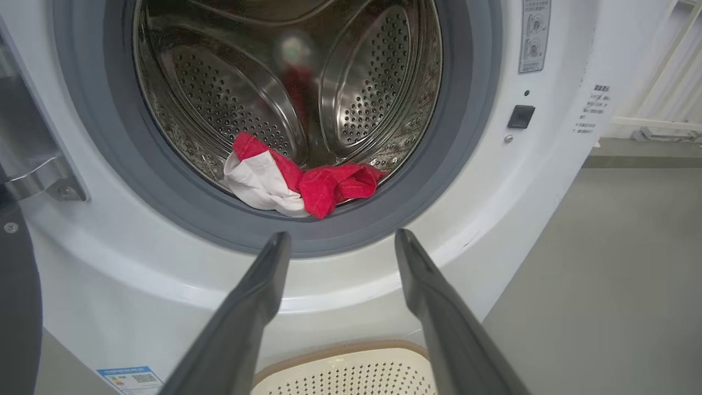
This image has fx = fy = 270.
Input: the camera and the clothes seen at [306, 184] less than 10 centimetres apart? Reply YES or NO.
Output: NO
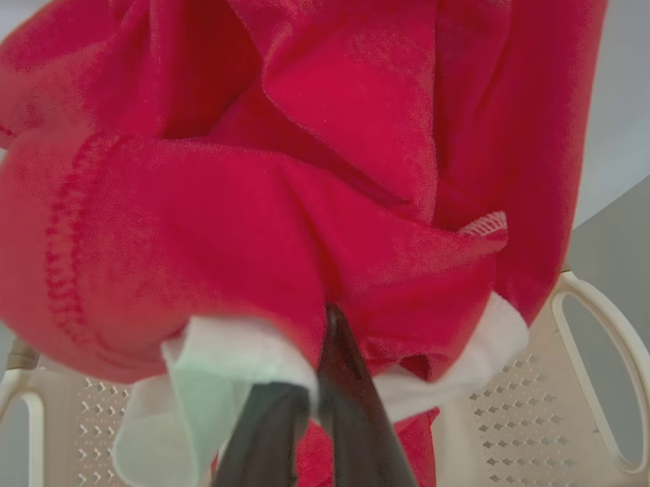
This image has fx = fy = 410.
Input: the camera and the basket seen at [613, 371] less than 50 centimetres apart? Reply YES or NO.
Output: YES
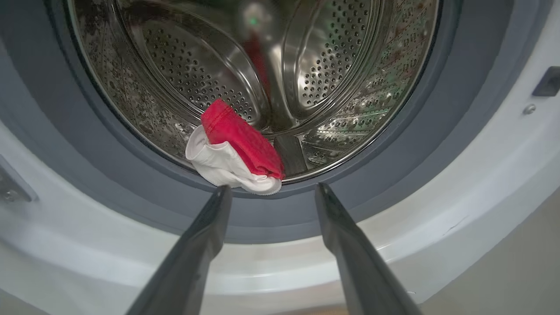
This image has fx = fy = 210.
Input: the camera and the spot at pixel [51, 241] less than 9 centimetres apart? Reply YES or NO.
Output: NO
